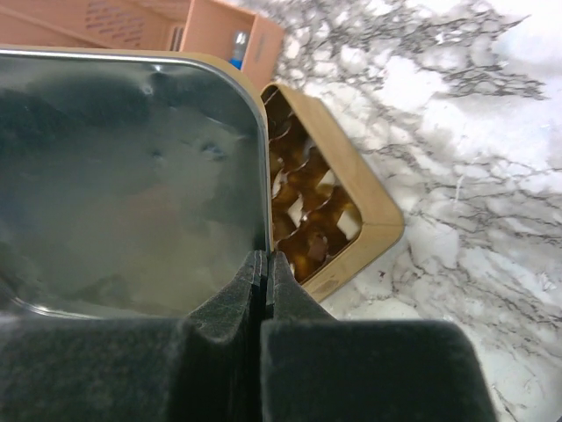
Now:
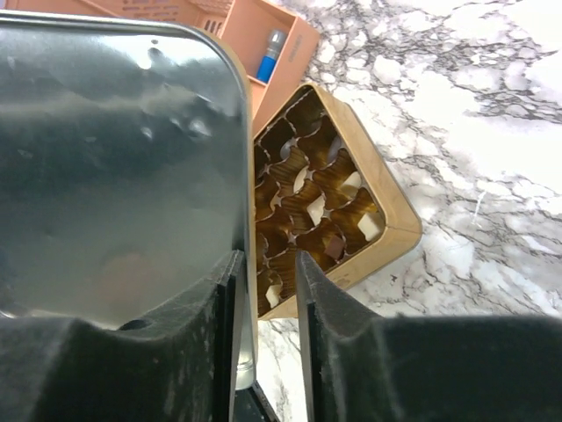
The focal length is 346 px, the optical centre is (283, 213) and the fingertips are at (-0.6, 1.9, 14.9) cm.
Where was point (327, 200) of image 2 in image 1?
[306, 200]
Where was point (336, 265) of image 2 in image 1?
[321, 267]
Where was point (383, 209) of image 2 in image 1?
[359, 206]
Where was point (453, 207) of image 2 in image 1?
[433, 194]
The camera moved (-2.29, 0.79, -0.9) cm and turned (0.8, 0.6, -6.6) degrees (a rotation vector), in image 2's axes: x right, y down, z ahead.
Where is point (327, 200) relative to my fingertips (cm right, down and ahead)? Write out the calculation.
Match in image 1: (306, 200)
Lens distortion: small
Corrected for the turn = (306, 200) rotated by (-0.8, -0.6, 6.6) degrees = (303, 207)
Disparity in x = 303 − 327 = -24 px
Pixels from centre = 303 − 283 = 20 px
Depth = (focal length × move right − pixels from centre × move ahead) ÷ disparity = (346 × (-2.29) − 20 × (-0.9)) ÷ (-24) = (-792.34 − (-18)) ÷ (-24) = -774.34 ÷ (-24) = 32.3 cm
Right of the camera = (x − centre x) × depth ÷ focal length = (327 − 283) × 32.3 ÷ 346 = 4.1 cm
Down from the camera = (y − centre y) × depth ÷ focal length = (200 − 213) × 32.3 ÷ 346 = -1.2 cm
From the fingertips = (right, down, depth) − fingertips = (4.1, -1.2, 32.3) − (-0.6, 1.9, 14.9) = (4.7, -3.1, 17.4) cm
Between the fingers? no
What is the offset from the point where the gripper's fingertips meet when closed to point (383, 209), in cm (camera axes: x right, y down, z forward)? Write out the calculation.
Match in image 1: (359, 206)
Lens distortion: small
Corrected for the turn = (359, 206) rotated by (-0.8, -0.6, 6.6) degrees = (355, 219)
Disparity in x = 355 − 383 = -28 px
Pixels from centre = 355 − 283 = 72 px
Depth = (focal length × move right − pixels from centre × move ahead) ÷ disparity = (346 × (-2.29) − 72 × (-0.9)) ÷ (-28) = (-792.34 − (-64.8)) ÷ (-28) = -727.54 ÷ (-28) = 26.0 cm
Right of the camera = (x − centre x) × depth ÷ focal length = (383 − 283) × 26.0 ÷ 346 = 7.5 cm
Down from the camera = (y − centre y) × depth ÷ focal length = (209 − 213) × 26.0 ÷ 346 = -0.3 cm
From the fingertips = (right, down, depth) − fingertips = (7.5, -0.3, 26.0) − (-0.6, 1.9, 14.9) = (8.1, -2.2, 11.1) cm
Between the fingers? no
